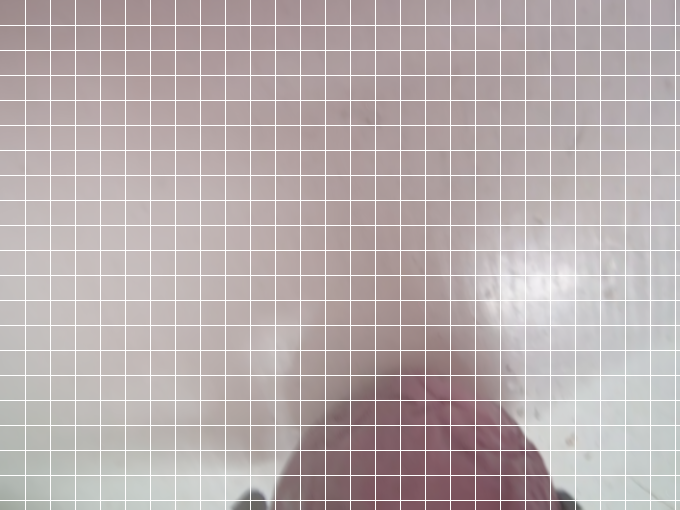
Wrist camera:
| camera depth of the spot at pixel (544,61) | 2.8 inches |
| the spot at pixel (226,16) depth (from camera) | 2.8 inches |
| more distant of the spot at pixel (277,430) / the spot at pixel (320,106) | The spot at pixel (277,430) |
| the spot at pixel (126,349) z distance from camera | 3.8 inches |
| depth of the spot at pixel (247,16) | 2.8 inches |
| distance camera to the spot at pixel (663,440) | 4.0 inches |
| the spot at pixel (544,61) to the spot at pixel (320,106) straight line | 1.6 inches |
